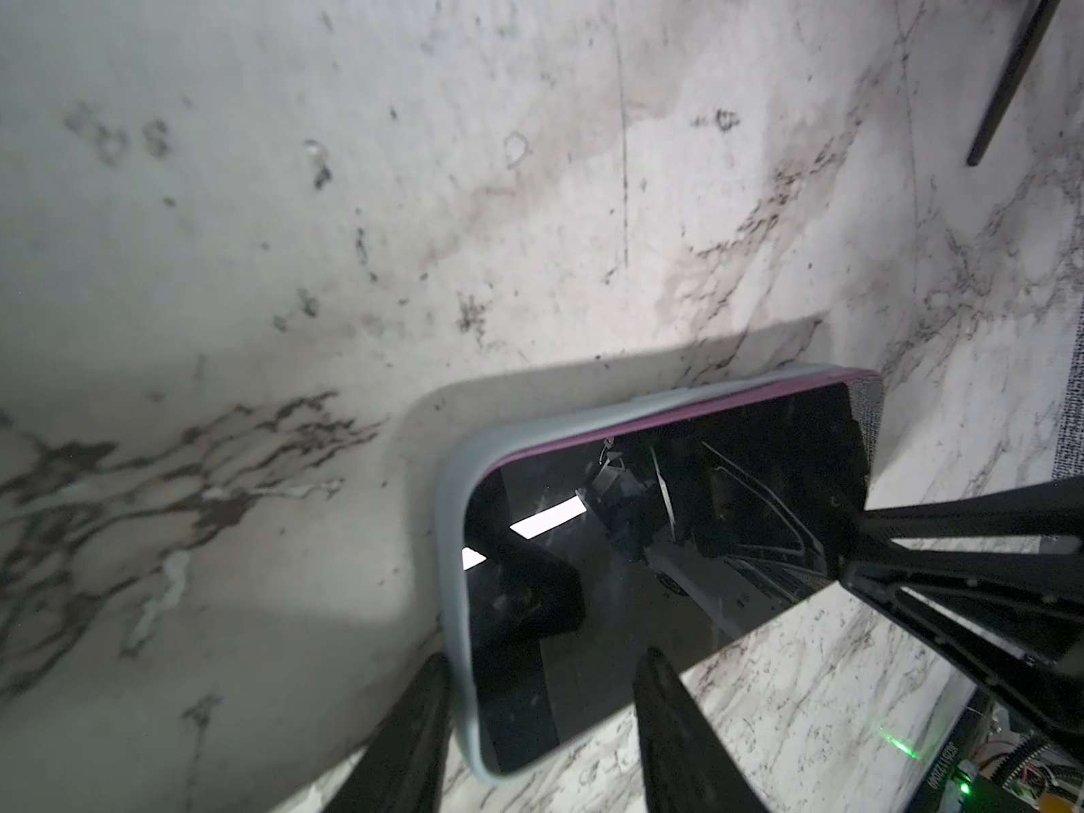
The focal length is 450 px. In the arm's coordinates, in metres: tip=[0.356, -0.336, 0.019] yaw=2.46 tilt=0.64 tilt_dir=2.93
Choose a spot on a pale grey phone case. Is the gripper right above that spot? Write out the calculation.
Pale grey phone case: at (451, 564)
Where the gripper would land: (522, 666)
Offset right in the image: about -0.014 m
Offset up in the image: about 0.025 m
Image right, in the arm's axes = (cos(yaw), sin(yaw)) = (cos(2.46), sin(2.46)) = (-0.777, 0.630)
Image up, in the arm's axes = (-sin(yaw), cos(yaw)) = (-0.630, -0.777)
Move = offset right * image right + offset up * image up = -0.014 * (-0.777, 0.630) + 0.025 * (-0.630, -0.777) = (-0.005, -0.028) m
Target = tip + move = (0.356, -0.336) + (-0.005, -0.028) = (0.351, -0.364) m
Distance to move = sqrt((-0.005)^2 + (-0.028)^2) = 0.028 m
Lined up (within 0.02 m)? 0.028 >= 0.02, so no
